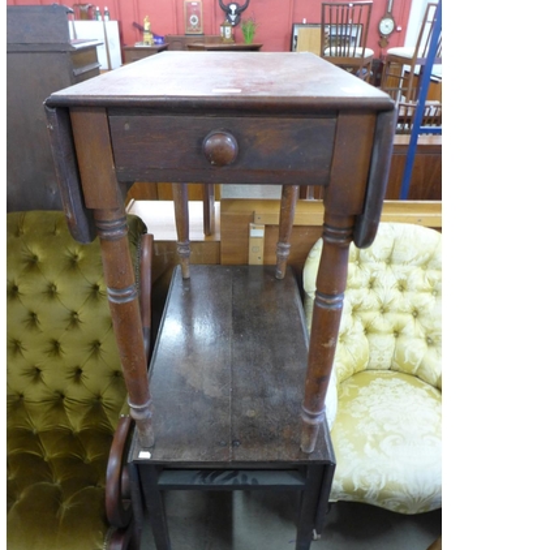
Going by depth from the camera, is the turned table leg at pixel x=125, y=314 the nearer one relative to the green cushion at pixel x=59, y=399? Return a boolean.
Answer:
True
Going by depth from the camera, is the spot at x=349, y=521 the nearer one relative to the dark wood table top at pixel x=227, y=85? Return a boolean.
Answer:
False
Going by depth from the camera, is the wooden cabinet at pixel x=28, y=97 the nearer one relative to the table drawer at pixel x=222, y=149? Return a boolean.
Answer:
False
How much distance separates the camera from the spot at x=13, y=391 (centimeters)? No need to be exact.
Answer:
156 centimeters
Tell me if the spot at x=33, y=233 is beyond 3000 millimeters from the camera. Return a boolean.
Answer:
False
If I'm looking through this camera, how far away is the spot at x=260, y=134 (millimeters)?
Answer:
814 millimeters
